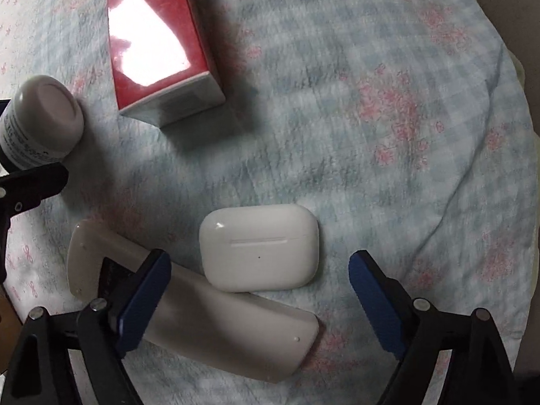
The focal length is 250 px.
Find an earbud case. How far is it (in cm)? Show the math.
Position in the image: (260, 248)
Endpoints: (200, 252), (319, 244)
Apparent size = sqrt((319 - 200)^2 + (252 - 244)^2) = 119 px
Actual size: about 6.3 cm
Distance = focal length * actual size / apparent size = 250 * 6.3 / 119 = 13.2 cm
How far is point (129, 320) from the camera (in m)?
0.066
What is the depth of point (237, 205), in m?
0.136
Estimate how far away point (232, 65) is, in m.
0.138
